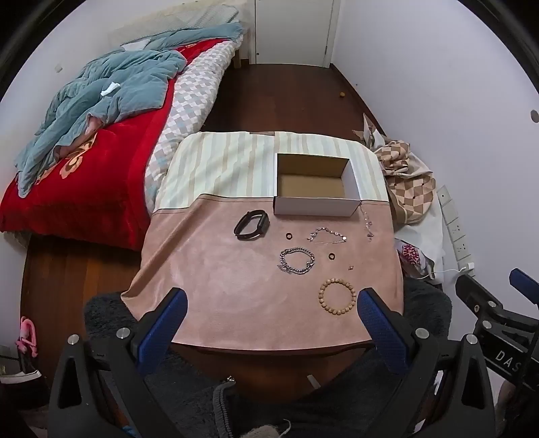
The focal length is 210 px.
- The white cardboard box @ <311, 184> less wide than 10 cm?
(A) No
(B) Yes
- A
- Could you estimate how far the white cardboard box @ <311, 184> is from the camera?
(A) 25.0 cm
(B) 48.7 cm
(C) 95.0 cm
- B
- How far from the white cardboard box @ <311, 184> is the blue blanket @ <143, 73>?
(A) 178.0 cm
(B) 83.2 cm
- B
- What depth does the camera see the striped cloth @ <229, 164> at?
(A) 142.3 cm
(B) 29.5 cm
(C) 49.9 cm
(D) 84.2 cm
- C
